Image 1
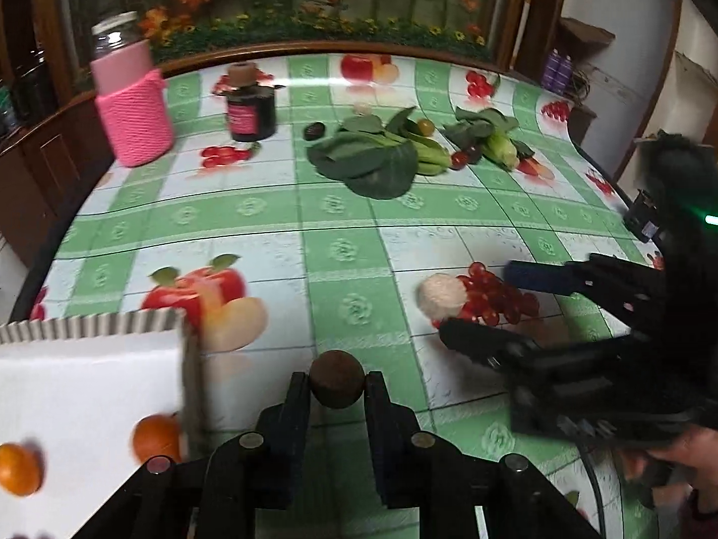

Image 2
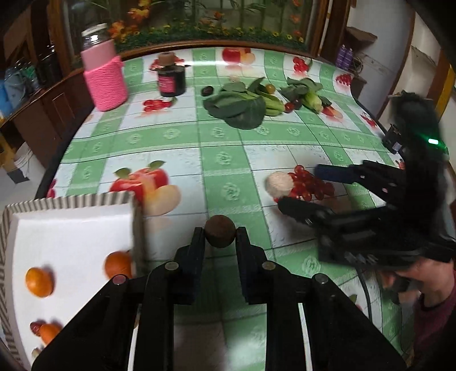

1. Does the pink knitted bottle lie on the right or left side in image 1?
left
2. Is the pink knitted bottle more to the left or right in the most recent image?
left
